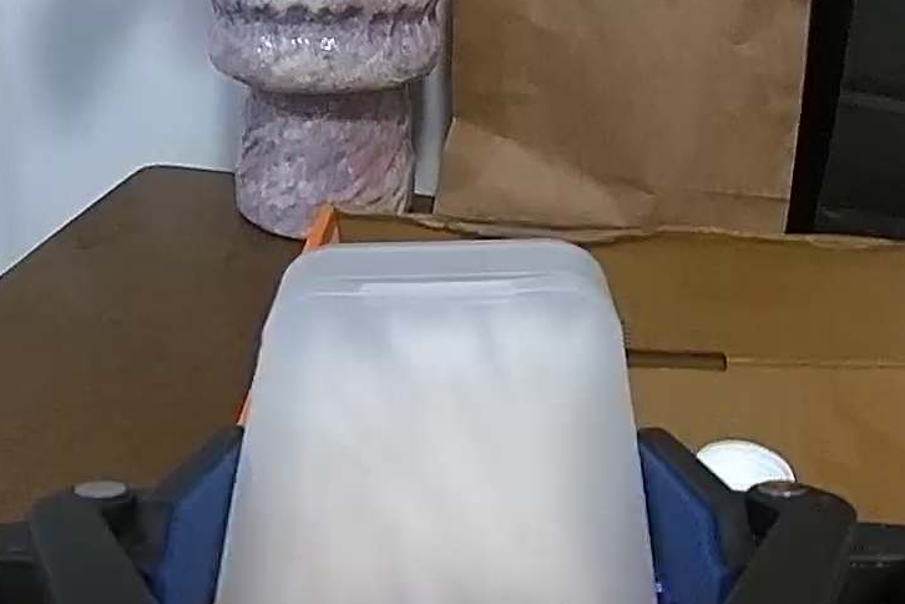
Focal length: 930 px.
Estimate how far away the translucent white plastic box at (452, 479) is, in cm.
12.9
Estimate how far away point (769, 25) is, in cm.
48.2
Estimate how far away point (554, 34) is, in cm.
51.8
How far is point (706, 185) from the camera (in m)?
0.51
